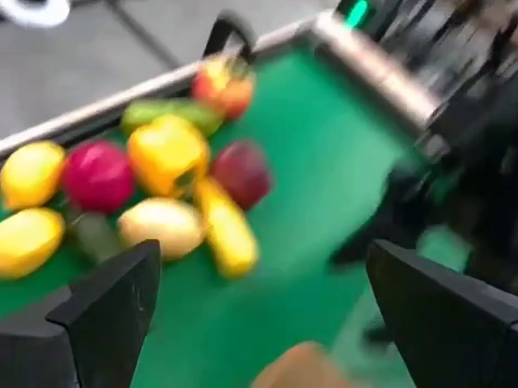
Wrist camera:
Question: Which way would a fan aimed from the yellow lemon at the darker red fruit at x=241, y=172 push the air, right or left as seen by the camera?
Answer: right

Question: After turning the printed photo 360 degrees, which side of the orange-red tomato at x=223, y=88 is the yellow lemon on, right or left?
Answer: left

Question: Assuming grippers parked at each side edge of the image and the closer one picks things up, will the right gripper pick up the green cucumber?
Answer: no

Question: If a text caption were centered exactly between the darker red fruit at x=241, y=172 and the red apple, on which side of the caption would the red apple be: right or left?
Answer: left

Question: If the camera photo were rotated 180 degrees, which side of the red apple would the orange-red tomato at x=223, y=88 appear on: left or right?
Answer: left

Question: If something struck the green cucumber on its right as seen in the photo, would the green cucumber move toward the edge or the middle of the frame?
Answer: the edge

